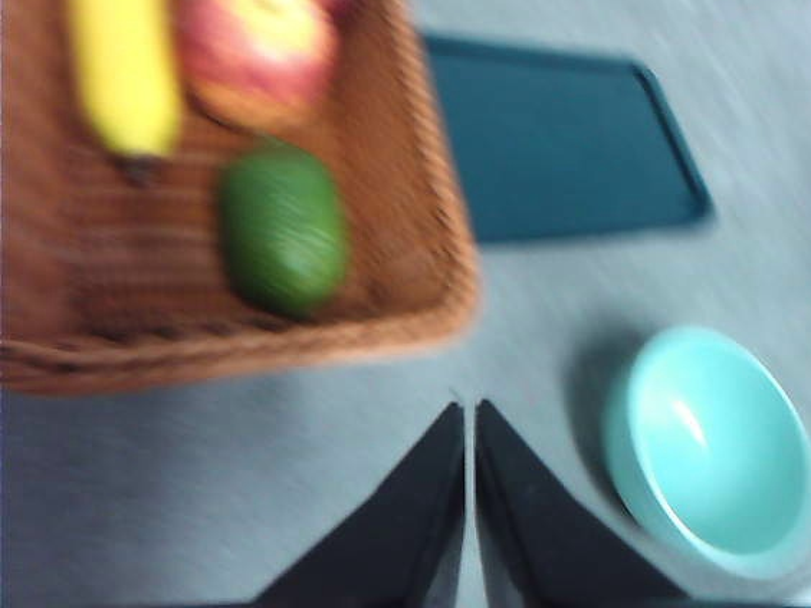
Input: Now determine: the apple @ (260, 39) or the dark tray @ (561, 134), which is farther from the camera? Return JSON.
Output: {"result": "dark tray"}
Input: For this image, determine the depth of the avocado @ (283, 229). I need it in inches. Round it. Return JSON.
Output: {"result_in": 11}
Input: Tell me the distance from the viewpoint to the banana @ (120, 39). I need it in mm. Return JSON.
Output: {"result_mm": 287}
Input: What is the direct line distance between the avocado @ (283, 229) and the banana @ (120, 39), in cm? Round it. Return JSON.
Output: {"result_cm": 11}
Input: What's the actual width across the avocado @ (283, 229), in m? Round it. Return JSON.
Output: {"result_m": 0.05}
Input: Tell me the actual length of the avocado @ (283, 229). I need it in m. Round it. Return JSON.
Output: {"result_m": 0.08}
